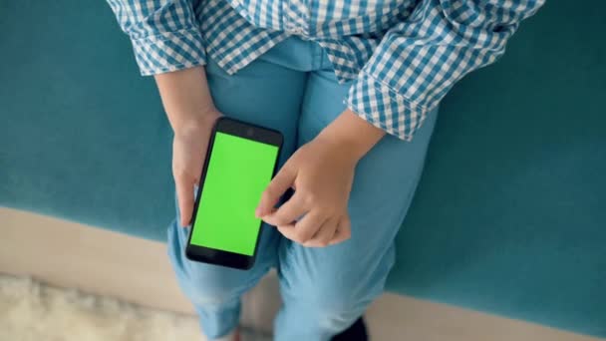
How far is the shirt cuff at <385, 107> away from the smartphone at <231, 194>? Tell me briefly.
Answer:
Somewhere around 175 mm.
How far does the smartphone at <231, 194> lie from the point of view of this shot? Tell me briefly.
Answer:
Around 697 mm.
Under 1000 mm from the camera, the shirt cuff at <385, 107>?
Answer:
Yes
Based on this photo, what's the distance between the surface at <206, 2> and the surface at <211, 143>? Tell me briefly.
Answer:
Straight line: 145 mm.
Could you estimate how far the surface at <359, 15> is from the camera? Tell me briefly.
Answer:
About 644 mm from the camera.
Q: distance between the surface at <233, 107> and the surface at <359, 15>? Tell me briefly.
Answer:
Looks like 161 mm.
